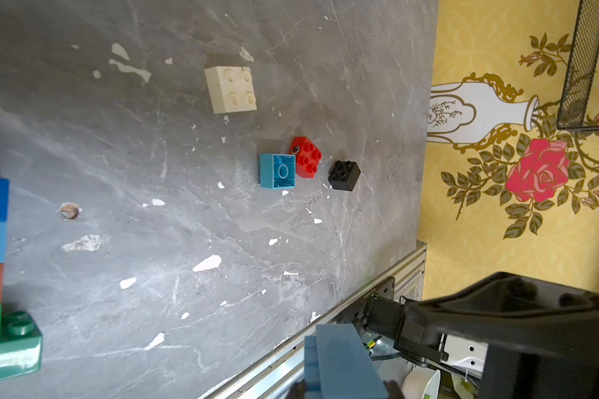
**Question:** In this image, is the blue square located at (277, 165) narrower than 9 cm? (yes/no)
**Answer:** yes

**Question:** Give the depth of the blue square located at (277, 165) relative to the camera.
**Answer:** Somewhere near 29 cm.

